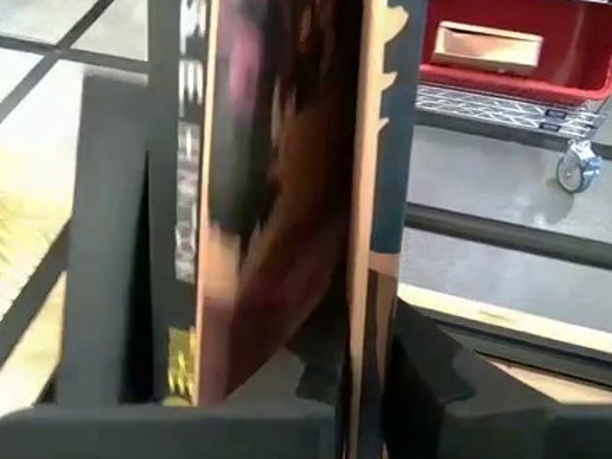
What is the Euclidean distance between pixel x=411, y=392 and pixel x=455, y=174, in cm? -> Pixel x=455, y=174 lies at a distance from pixel x=411, y=392 of about 142.7 cm.
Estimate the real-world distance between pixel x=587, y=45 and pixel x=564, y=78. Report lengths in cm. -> The direct distance between pixel x=587, y=45 and pixel x=564, y=78 works out to 9.8 cm.
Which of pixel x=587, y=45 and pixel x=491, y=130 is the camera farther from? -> Comparing pixel x=491, y=130 and pixel x=587, y=45, the more distant object is pixel x=491, y=130.
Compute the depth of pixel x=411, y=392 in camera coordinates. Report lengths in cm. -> Pixel x=411, y=392 lies at roughly 6.9 cm from the camera.
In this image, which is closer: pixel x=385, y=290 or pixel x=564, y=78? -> Pixel x=385, y=290 and pixel x=564, y=78 differ in depth, and the closer of them is pixel x=385, y=290.
